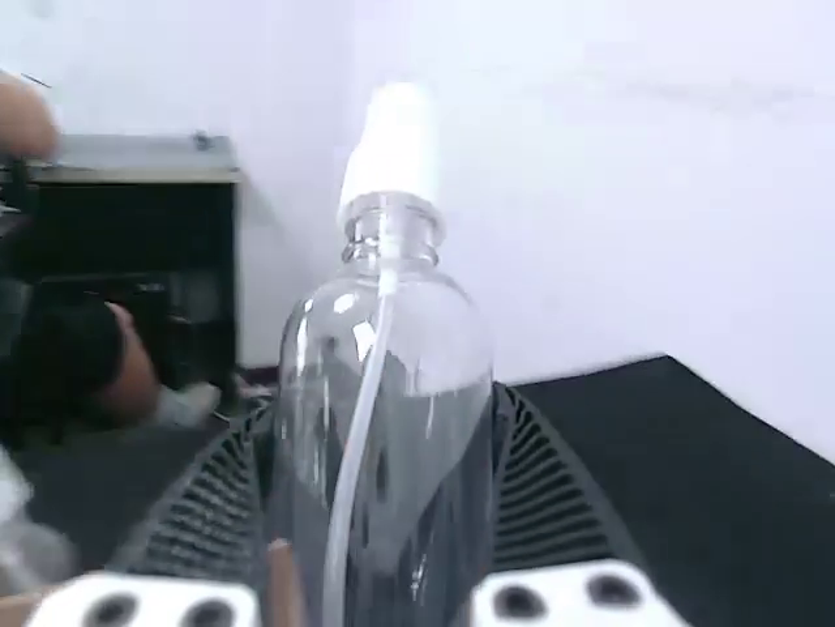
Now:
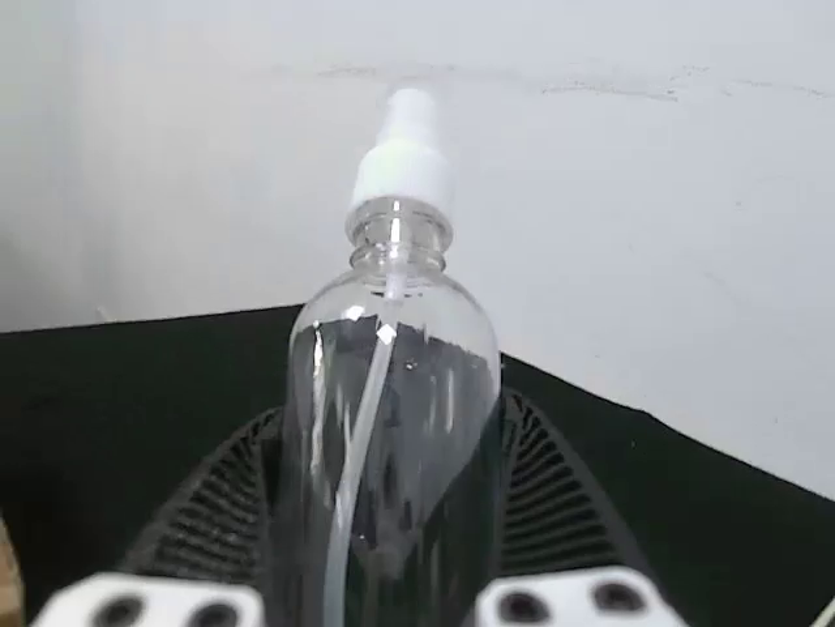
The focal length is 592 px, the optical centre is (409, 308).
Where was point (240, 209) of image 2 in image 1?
[507, 233]
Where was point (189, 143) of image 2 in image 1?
[461, 160]
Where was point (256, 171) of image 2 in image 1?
[529, 198]
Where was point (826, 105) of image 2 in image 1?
out of view
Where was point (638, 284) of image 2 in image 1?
out of view
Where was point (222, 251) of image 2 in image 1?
[484, 270]
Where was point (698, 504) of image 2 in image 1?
out of view
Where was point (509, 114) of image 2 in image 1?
out of view
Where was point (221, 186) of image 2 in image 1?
[489, 206]
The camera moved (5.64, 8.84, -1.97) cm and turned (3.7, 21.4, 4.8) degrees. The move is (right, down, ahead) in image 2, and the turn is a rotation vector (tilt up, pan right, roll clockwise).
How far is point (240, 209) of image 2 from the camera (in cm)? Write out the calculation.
In image 1: (507, 233)
Lens distortion: small
With the camera's turn undone = (507, 233) rotated by (-3.7, -21.4, -4.8) degrees = (278, 273)
Disparity in y = 273 − 209 = 64 px
Pixels from centre = 273 − 308 = -35 px
Depth = (focal length × move down − pixels from centre × move ahead) ÷ disparity = (592 × 8.84 − (-35) × (-1.97)) ÷ 64 = (5233.28 − 68.95) ÷ 64 = 5164.33 ÷ 64 = 80.7 cm
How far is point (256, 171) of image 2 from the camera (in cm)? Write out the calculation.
In image 1: (529, 198)
Lens distortion: small
With the camera's turn undone = (529, 198) rotated by (-3.7, -21.4, -4.8) degrees = (297, 238)
Disparity in y = 238 − 171 = 67 px
Pixels from centre = 238 − 308 = -70 px
Depth = (focal length × move down − pixels from centre × move ahead) ÷ disparity = (592 × 8.84 − (-70) × (-1.97)) ÷ 67 = (5233.28 − 137.9) ÷ 67 = 5095.38 ÷ 67 = 76.1 cm
